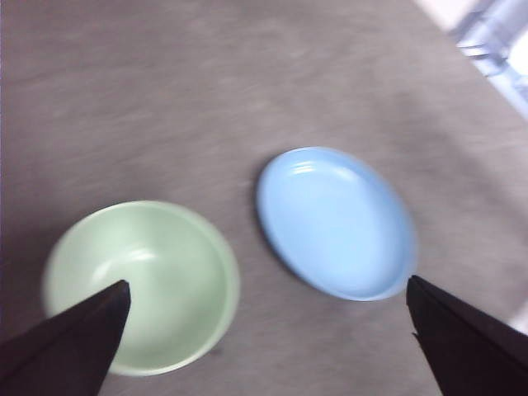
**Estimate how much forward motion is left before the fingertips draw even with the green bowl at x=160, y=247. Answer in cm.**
About 20.8 centimetres.

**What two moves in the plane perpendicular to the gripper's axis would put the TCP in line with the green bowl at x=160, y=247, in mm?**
Left: 104 millimetres, down: 95 millimetres.

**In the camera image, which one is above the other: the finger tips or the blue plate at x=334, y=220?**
The blue plate at x=334, y=220.

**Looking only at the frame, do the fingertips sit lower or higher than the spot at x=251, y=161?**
Lower.

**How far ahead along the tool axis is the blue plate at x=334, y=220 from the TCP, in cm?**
About 31.8 centimetres.

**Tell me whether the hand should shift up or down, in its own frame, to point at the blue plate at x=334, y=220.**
Down.

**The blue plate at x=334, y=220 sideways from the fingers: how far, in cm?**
Right: 7.8 centimetres.

